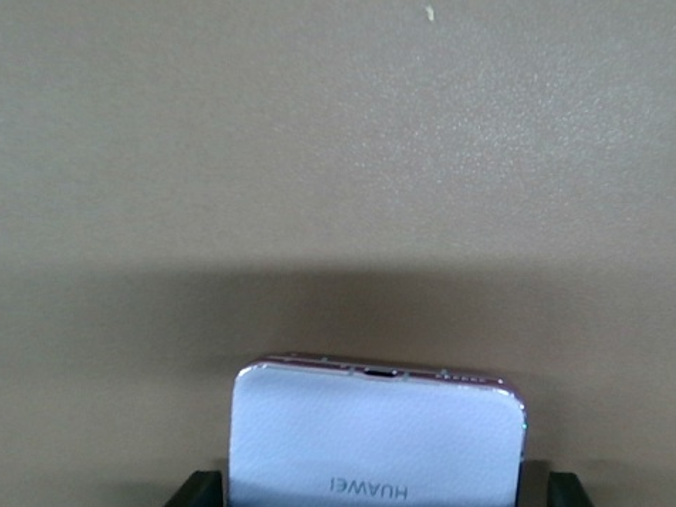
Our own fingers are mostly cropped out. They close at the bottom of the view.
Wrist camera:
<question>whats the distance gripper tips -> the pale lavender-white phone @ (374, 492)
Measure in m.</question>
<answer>~0.028 m</answer>
